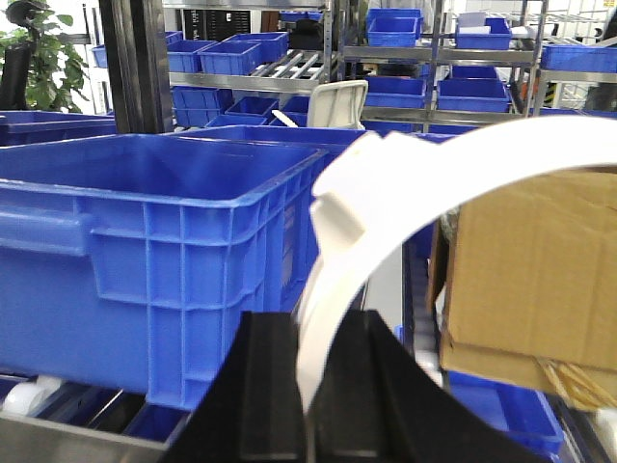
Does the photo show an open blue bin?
Yes.
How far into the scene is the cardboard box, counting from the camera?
I'd estimate 39.9cm.
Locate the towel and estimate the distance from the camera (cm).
I can't tell, because I don't see any towel.
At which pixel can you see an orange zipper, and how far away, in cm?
There isn't an orange zipper in this view.
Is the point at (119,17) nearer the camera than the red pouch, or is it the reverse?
There isn't a red pouch in this view.
